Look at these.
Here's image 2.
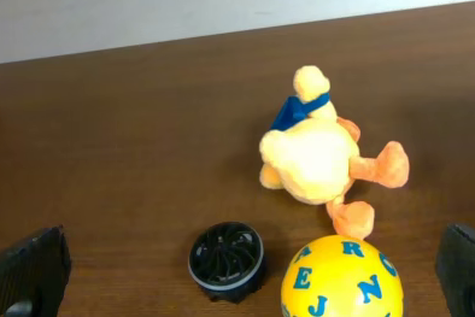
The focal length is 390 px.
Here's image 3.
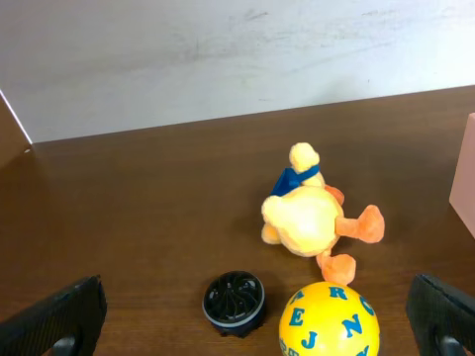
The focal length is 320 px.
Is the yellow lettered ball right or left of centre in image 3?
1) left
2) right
2
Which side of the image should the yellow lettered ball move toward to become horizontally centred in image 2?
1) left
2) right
1
